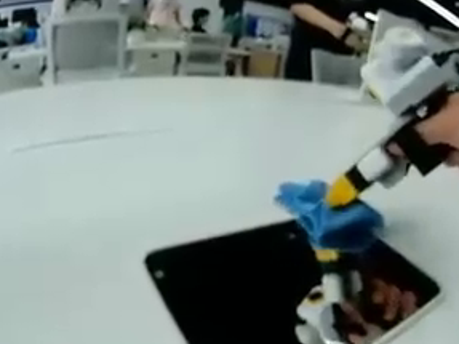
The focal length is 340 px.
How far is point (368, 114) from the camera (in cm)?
103.8
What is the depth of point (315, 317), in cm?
24.3
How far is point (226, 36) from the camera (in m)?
2.892
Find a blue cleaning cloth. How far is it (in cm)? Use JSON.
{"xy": [346, 229], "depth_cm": 34.2}
